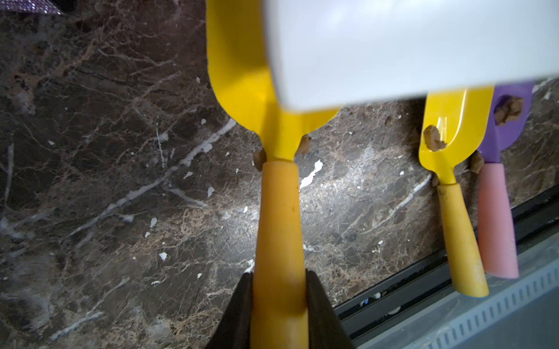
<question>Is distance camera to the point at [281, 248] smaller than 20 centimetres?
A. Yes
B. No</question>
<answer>A</answer>
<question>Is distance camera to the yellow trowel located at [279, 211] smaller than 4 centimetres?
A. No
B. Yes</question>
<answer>A</answer>
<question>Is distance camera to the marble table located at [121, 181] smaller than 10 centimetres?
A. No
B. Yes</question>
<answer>A</answer>
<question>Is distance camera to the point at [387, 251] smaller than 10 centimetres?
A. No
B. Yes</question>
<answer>A</answer>
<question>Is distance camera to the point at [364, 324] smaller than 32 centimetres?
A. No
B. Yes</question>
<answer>B</answer>
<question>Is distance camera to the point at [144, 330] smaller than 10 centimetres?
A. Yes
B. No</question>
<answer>B</answer>
